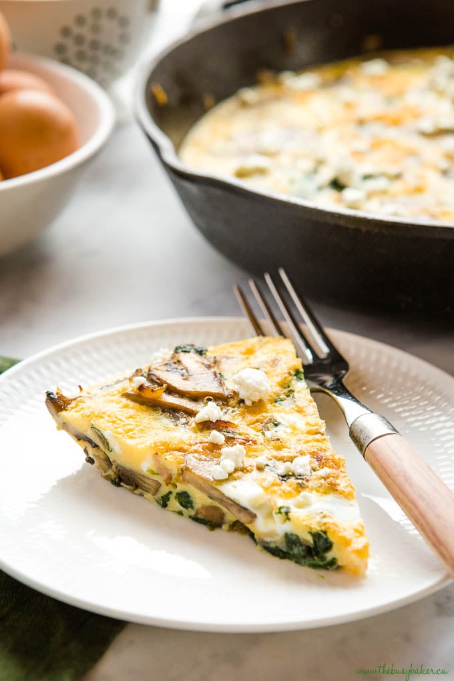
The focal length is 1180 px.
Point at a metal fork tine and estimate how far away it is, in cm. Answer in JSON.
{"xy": [290, 321], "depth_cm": 46.9}
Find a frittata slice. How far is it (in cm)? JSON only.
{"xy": [225, 448], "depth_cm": 38.4}
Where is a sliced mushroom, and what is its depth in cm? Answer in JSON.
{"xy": [189, 376], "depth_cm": 42.0}
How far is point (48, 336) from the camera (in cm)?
51.1
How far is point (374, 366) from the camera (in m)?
0.449
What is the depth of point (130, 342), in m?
0.464
